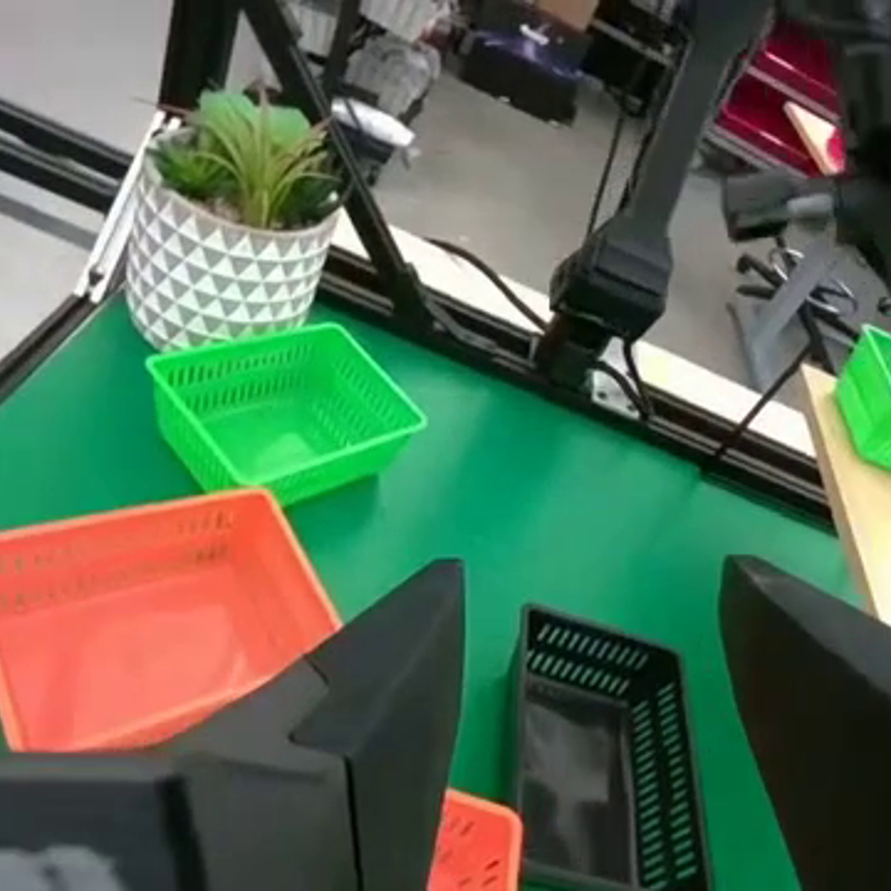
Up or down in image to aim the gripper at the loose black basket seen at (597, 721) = down
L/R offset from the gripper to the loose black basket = right: 4.0 centimeters
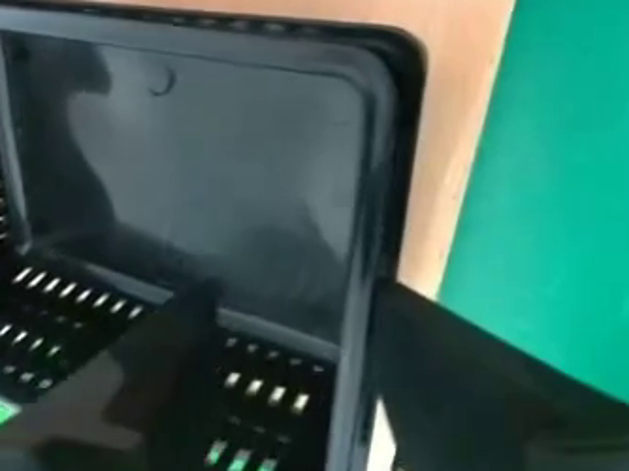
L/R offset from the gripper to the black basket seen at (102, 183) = left: 5.8 centimeters
